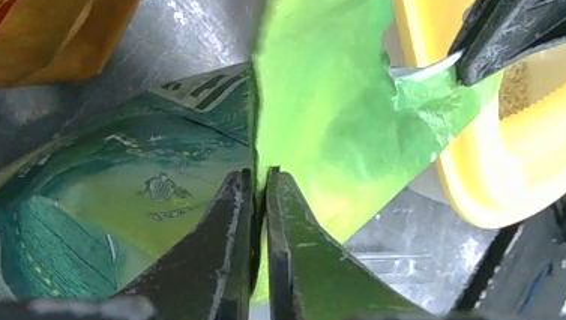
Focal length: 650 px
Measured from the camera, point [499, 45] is 24.5 centimetres away.
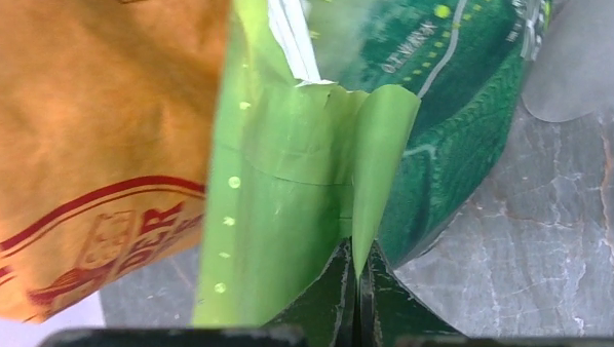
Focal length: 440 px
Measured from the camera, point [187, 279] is 47.2 centimetres away.
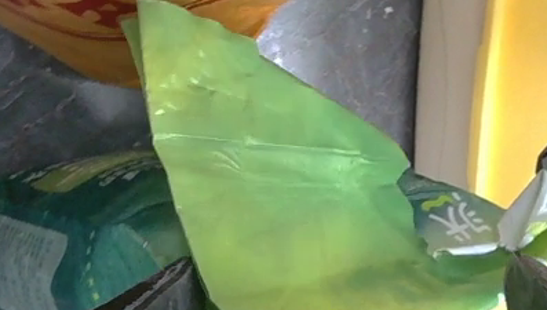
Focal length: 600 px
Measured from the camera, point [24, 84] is 30.3 centimetres away.
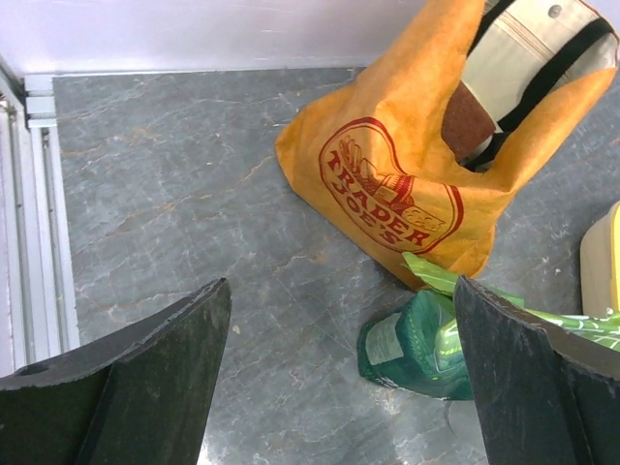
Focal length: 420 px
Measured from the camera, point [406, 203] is 35.5 centimetres away.
